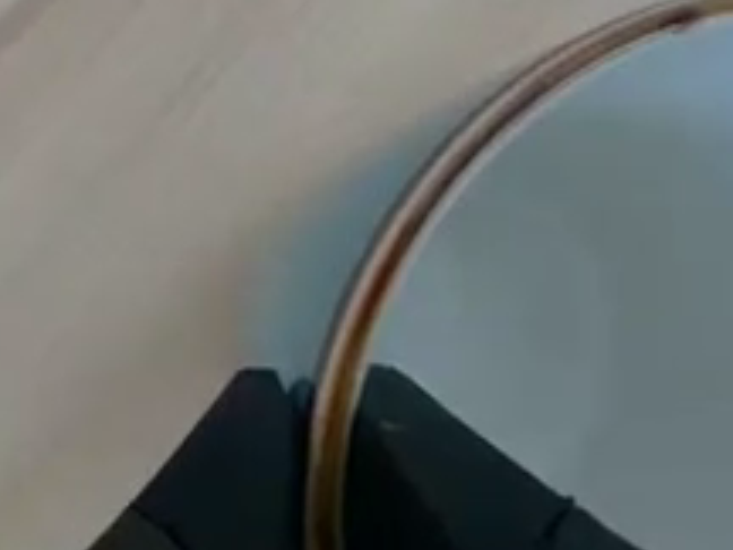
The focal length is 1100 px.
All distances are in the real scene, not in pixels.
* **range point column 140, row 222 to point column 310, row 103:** 0.049 metres
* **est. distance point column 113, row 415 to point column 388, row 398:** 0.150 metres
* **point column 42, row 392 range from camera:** 0.230 metres
